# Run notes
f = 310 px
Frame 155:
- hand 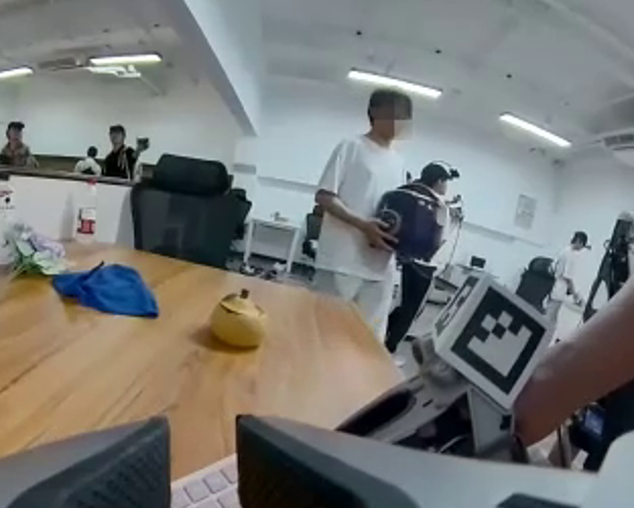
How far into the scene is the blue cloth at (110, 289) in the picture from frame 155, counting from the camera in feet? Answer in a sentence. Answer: Its depth is about 1.6 feet.
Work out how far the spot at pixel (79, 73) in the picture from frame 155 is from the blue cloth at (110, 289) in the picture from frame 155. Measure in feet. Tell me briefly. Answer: Roughly 19.0 feet in a straight line.
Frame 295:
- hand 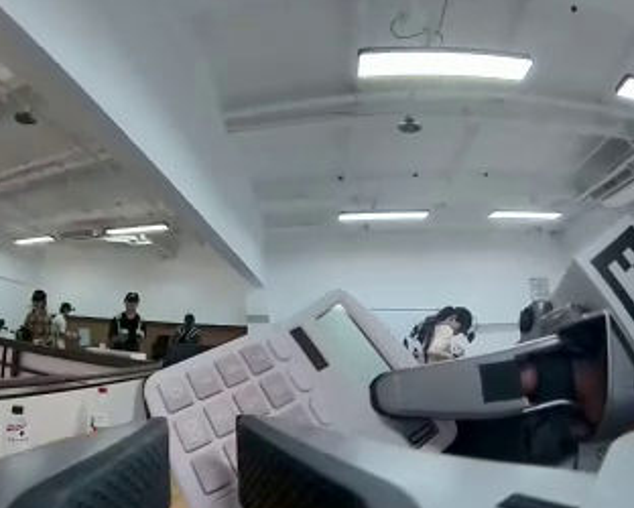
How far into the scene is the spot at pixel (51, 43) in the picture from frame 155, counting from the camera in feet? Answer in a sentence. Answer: It's roughly 9.9 feet from the lens.
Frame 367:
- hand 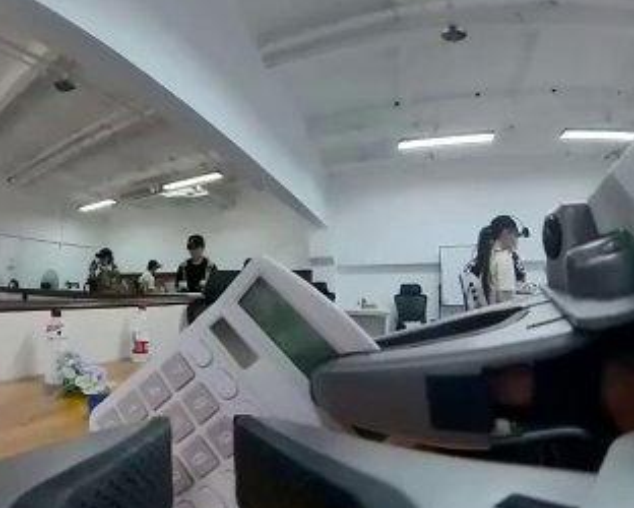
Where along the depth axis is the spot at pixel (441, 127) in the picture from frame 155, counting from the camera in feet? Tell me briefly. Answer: Estimated at 16.7 feet.
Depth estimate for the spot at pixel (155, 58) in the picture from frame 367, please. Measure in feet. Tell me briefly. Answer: Maybe 4.3 feet.
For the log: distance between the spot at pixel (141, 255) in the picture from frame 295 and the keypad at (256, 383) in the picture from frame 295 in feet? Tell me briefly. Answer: Somewhere around 18.2 feet.
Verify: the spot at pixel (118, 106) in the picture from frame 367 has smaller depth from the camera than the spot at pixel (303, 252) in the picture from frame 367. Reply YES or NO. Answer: YES
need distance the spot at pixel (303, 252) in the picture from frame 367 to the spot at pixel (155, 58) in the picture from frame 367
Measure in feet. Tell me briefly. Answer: Around 13.4 feet.
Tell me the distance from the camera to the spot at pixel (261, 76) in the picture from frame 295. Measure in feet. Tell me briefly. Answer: Approximately 8.7 feet.
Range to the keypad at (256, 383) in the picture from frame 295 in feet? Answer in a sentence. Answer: I'd say 0.5 feet.
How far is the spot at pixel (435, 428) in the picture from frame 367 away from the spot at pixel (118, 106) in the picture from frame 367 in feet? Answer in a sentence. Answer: It comes to 13.7 feet.
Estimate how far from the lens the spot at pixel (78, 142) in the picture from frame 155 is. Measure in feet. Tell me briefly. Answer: Approximately 13.1 feet.
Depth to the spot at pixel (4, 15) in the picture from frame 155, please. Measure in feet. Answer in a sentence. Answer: The spot at pixel (4, 15) in the picture from frame 155 sits about 6.9 feet away.
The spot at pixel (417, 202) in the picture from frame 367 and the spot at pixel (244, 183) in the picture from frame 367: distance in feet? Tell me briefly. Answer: 9.3 feet or so.
